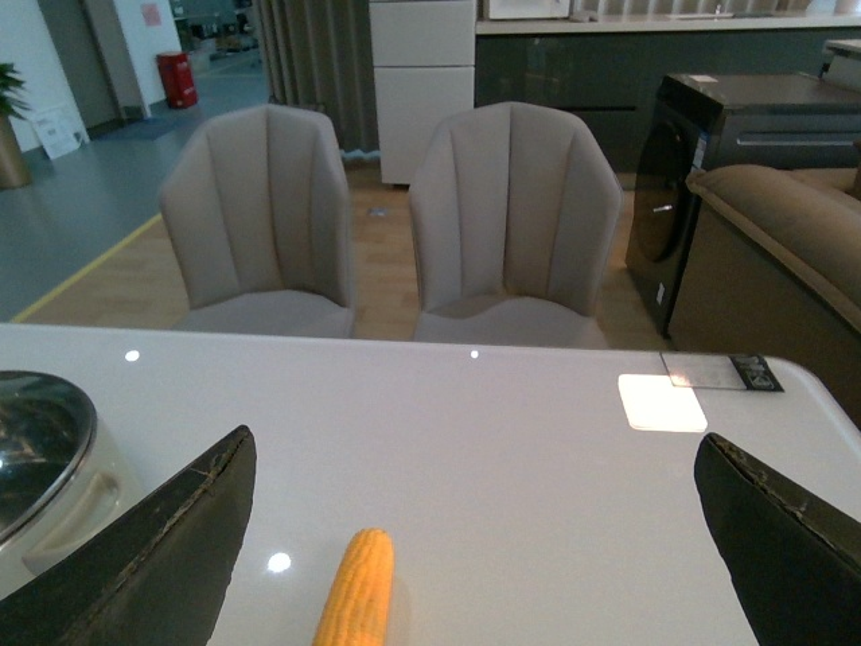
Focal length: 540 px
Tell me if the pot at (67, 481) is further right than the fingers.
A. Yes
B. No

B. No

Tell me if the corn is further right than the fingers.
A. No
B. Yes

A. No

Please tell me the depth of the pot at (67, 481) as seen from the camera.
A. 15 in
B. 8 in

A. 15 in

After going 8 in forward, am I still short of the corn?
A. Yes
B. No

B. No

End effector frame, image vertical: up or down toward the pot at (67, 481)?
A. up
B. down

B. down

